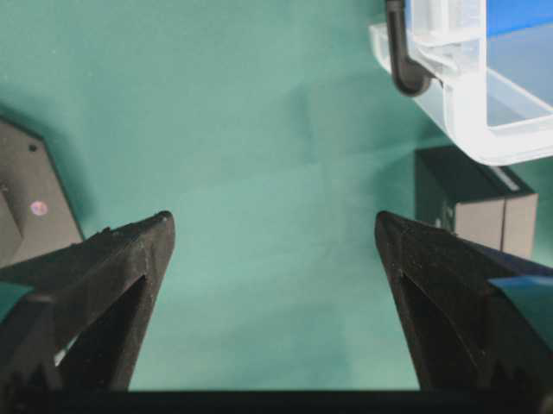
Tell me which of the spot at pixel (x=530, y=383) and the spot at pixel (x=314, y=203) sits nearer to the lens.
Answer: The spot at pixel (x=530, y=383)
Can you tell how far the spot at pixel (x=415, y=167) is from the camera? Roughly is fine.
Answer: 422 mm
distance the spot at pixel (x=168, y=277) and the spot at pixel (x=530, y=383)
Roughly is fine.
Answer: 384 mm
